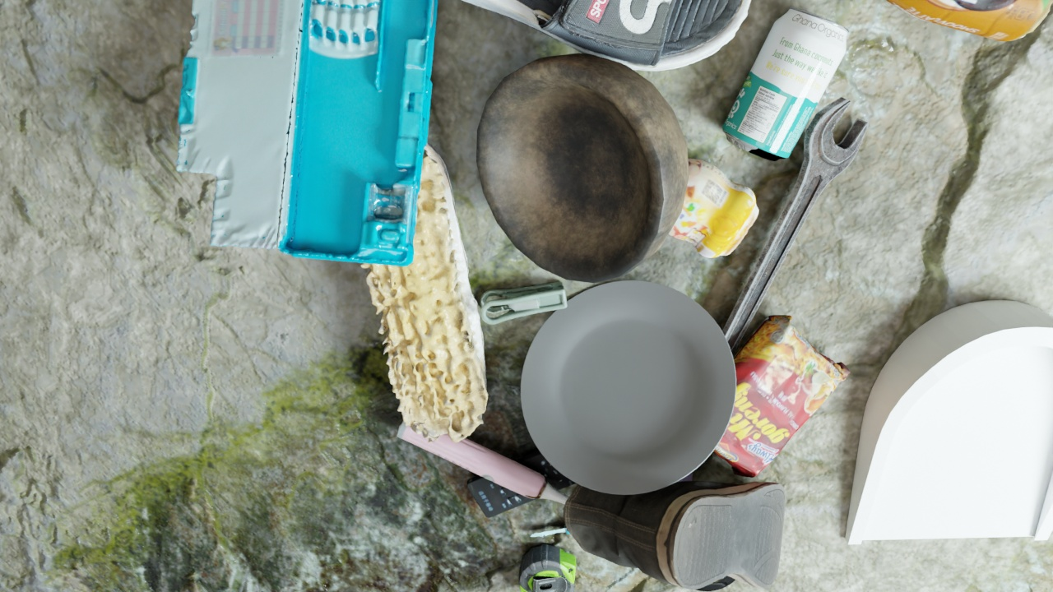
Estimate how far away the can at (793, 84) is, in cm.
55.6
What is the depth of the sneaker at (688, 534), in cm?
66.5
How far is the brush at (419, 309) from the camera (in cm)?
63.2
